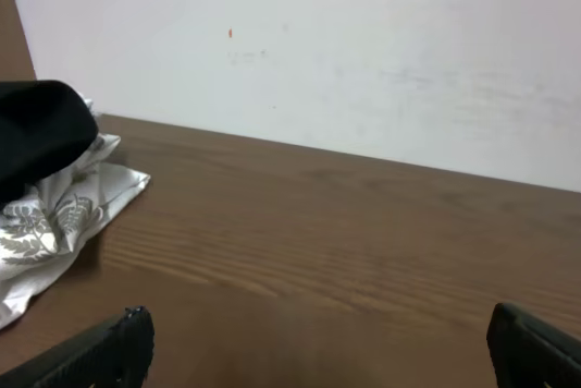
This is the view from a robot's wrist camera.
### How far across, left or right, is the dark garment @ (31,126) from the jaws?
0.229 meters left

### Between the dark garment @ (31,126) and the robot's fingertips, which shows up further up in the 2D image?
the dark garment @ (31,126)

